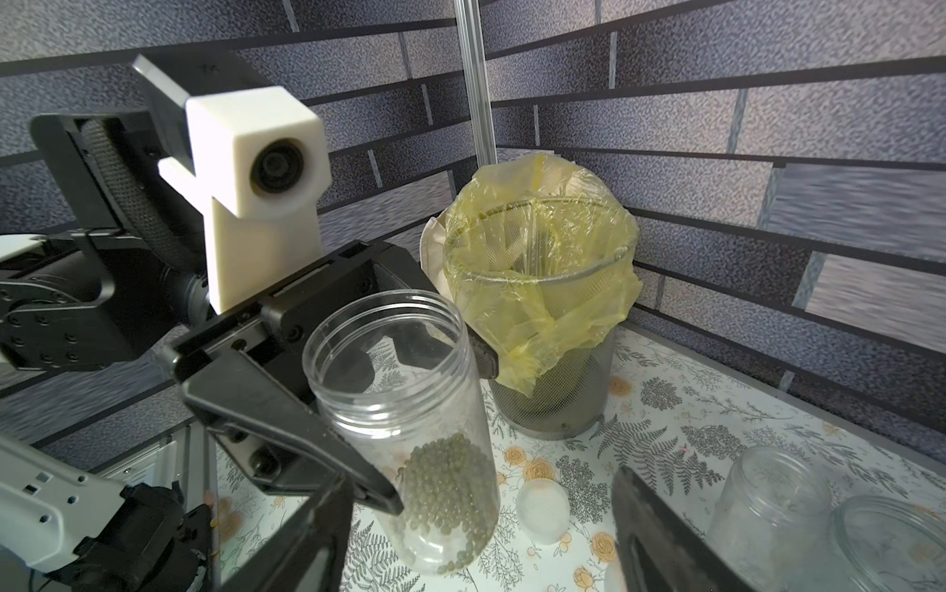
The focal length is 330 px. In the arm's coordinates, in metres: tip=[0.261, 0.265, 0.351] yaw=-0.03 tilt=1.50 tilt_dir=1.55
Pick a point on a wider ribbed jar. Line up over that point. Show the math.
Wider ribbed jar: at (402, 436)
Going straight down, the gripper lands: below the picture
Gap right in the picture ≈ -0.027 m
Gap up in the picture ≈ 0.018 m
Picture right, in the arm's axes = (cos(yaw), sin(yaw)) = (cos(-0.03), sin(-0.03)) = (1.000, -0.030)
Picture up, in the arm's axes = (-sin(yaw), cos(yaw)) = (0.030, 1.000)
Move = gap right · picture right + gap up · picture up = -0.027 · (1.000, -0.030) + 0.018 · (0.030, 1.000) = (-0.026, 0.019) m
Target = tip + move = (0.261, 0.265) + (-0.026, 0.019) = (0.235, 0.284) m
Distance to move = √((-0.026)² + 0.019²) = 0.032 m
Lined up to begin with (within 0.02 m)? 0.032 ≥ 0.02, so no
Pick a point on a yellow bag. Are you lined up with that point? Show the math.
Yellow bag: at (543, 282)
Going straight down, the gripper lands: below the picture
Gap right in the picture ≈ 0.052 m
Gap up in the picture ≈ 0.233 m
Picture right, in the arm's axes = (cos(yaw), sin(yaw)) = (cos(-0.03), sin(-0.03)) = (1.000, -0.030)
Picture up, in the arm's axes = (-sin(yaw), cos(yaw)) = (0.030, 1.000)
Move = gap right · picture right + gap up · picture up = 0.052 · (1.000, -0.030) + 0.233 · (0.030, 1.000) = (0.059, 0.231) m
Target = tip + move = (0.261, 0.265) + (0.059, 0.231) = (0.320, 0.496) m
Distance to move = √(0.059² + 0.231²) = 0.238 m
Lined up (within 0.02 m)? 0.238 ≥ 0.02, so no
